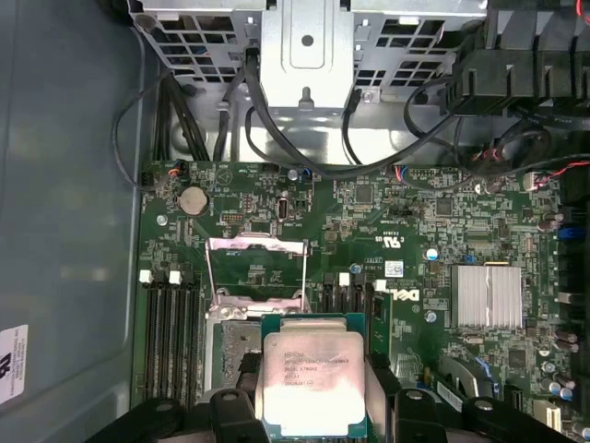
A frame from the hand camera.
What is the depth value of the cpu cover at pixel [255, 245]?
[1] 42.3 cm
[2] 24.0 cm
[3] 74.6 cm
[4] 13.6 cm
2
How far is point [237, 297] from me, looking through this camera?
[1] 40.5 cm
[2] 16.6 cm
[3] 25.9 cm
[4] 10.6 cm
3
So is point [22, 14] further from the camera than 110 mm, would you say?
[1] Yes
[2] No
1
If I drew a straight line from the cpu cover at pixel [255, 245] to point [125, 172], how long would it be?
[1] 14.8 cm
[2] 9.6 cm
2
